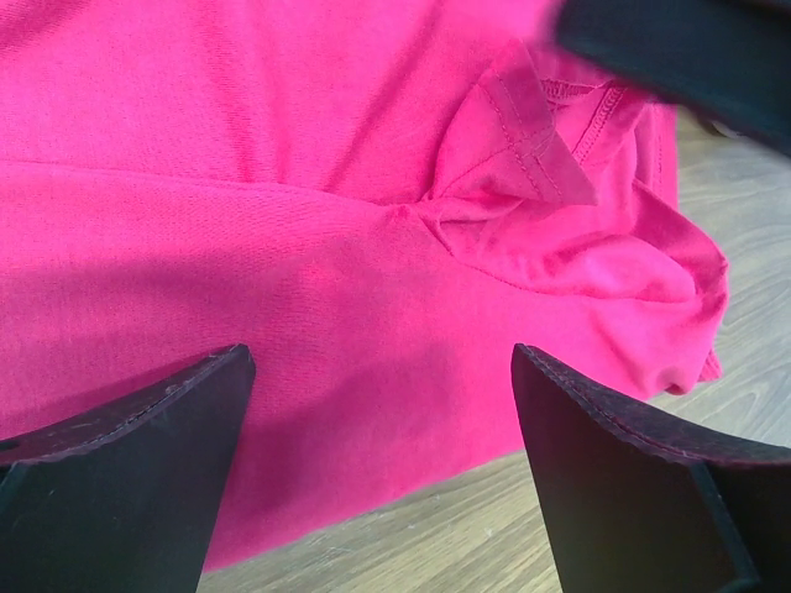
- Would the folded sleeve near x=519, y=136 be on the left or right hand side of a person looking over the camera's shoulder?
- Right
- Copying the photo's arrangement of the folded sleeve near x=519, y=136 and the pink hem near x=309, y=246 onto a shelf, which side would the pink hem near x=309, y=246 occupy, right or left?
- Left
